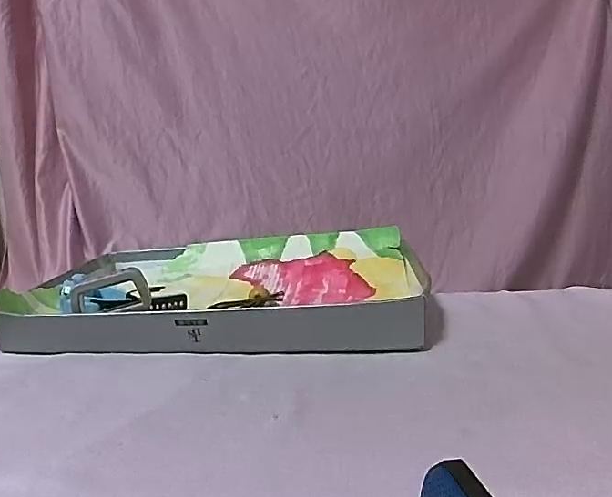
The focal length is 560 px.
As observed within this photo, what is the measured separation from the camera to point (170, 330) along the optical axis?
0.388 m

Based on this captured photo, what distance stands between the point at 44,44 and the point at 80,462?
4.022 ft

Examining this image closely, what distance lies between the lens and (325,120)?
121.5 cm

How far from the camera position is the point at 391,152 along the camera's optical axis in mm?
1210

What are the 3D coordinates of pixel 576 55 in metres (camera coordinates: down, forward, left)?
(-0.443, 1.122, -0.636)

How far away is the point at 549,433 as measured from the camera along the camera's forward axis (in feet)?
0.855

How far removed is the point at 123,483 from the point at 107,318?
0.177 meters

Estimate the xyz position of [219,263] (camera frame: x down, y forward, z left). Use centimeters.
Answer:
(1.7, 62.0, 9.7)

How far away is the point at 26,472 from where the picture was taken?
0.238 meters

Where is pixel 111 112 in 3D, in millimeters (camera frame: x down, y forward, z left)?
(-319, 1201, 431)

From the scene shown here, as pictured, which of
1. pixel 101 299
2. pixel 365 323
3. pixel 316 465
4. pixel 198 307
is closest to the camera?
pixel 316 465

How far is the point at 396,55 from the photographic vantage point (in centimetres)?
118.8

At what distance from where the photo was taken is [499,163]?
1181mm

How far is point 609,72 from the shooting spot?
112.5 cm

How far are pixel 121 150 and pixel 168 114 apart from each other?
0.134m

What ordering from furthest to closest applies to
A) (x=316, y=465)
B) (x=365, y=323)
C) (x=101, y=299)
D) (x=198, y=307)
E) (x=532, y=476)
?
(x=198, y=307) → (x=101, y=299) → (x=365, y=323) → (x=316, y=465) → (x=532, y=476)

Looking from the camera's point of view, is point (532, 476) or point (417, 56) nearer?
point (532, 476)

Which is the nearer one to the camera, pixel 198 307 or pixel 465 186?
pixel 198 307

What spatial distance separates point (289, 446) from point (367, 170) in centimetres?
99.8

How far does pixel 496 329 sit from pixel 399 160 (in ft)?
2.752

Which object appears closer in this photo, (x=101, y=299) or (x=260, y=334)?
(x=260, y=334)

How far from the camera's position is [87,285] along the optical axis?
1.590ft

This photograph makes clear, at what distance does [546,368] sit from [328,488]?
0.185 m
